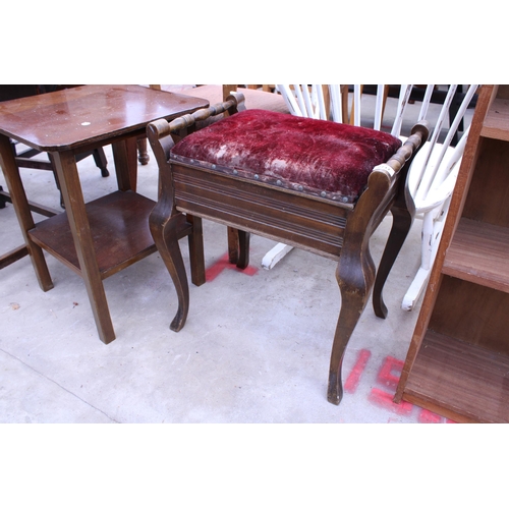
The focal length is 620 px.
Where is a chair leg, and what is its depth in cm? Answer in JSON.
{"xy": [349, 313], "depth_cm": 131.4}
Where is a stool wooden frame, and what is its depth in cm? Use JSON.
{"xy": [281, 225], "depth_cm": 132.7}
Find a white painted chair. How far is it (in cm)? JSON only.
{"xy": [422, 170], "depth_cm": 164.1}
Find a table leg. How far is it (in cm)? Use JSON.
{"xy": [82, 241], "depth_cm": 144.1}
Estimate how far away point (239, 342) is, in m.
1.615
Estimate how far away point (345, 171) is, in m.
1.232
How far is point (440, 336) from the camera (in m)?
1.583
